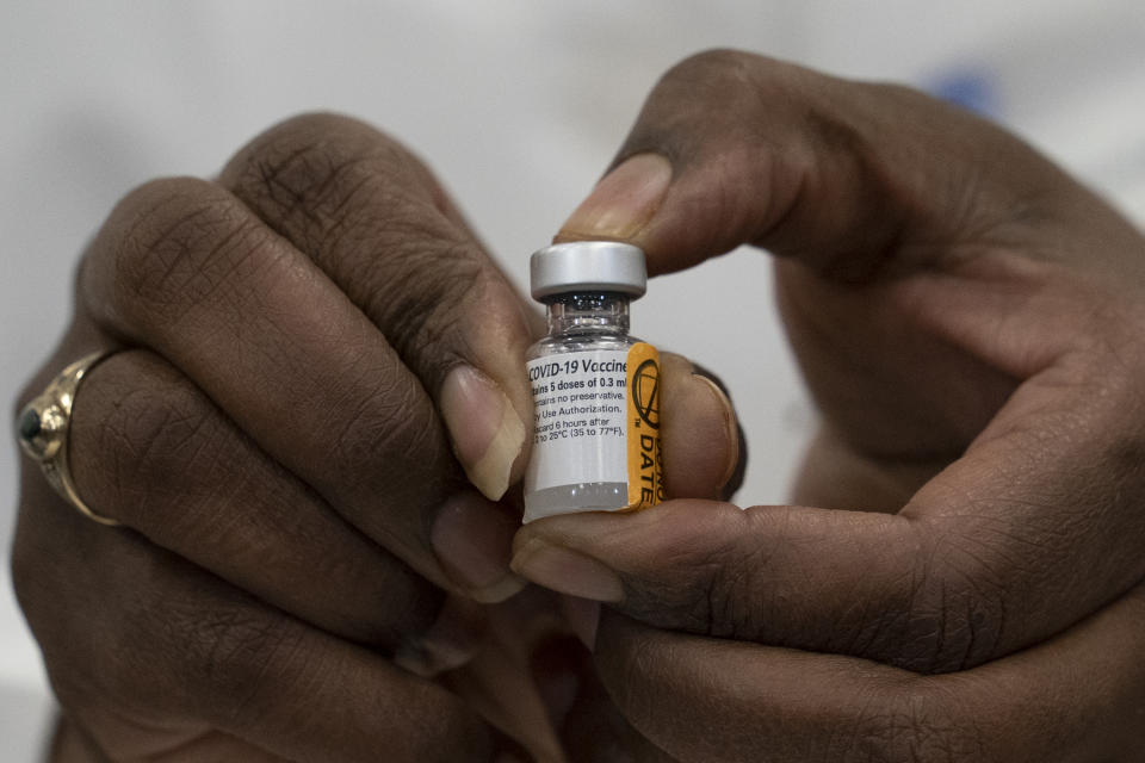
distance from camera to the vial at [590, 386]:
19.4 cm.
dist point [62, 202] to the gold ring at [55, 429]:
12.2 cm.
farther item, point [958, 377] vs the metal cap on vial at [587, 268]:
Point [958, 377].
distance the vial at [590, 386] to point [958, 377]:
10.5 cm.
depth at point [62, 202]:
32.8 cm.
the metal cap on vial at [587, 268] ↔ point [243, 287] distance:
4.6 cm.
viewer distance to the gold ring at [55, 429]:
21.9 cm.
